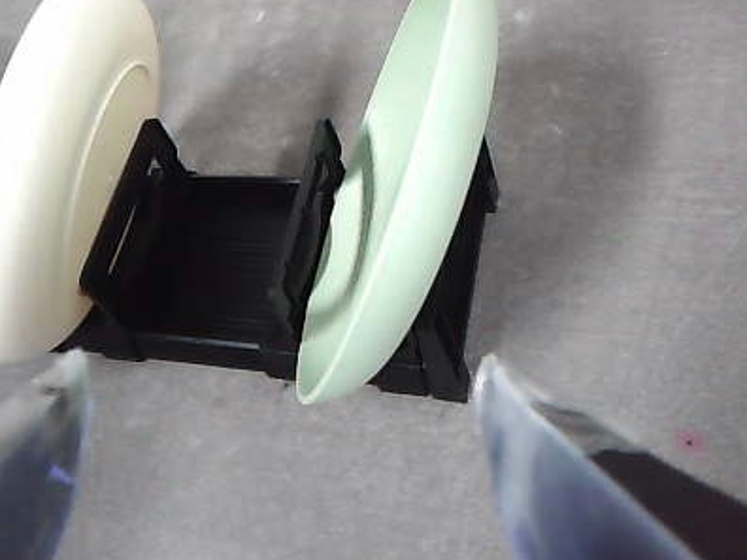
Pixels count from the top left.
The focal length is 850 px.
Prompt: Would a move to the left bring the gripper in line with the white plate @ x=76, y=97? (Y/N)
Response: Y

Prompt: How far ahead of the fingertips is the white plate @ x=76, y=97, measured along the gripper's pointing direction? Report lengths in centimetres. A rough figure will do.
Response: 23 centimetres

